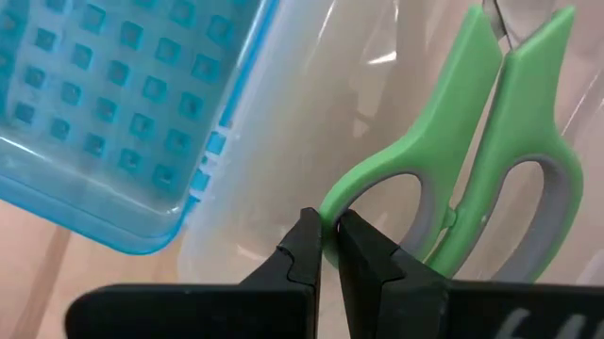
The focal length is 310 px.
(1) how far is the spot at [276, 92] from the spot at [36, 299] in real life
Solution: 164 mm
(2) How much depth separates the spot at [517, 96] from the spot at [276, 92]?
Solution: 39 mm
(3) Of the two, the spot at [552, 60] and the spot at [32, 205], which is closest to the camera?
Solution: The spot at [552, 60]
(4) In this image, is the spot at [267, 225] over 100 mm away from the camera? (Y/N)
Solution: Y
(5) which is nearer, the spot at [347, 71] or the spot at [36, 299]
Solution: The spot at [347, 71]
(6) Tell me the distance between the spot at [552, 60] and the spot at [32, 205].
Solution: 216 mm
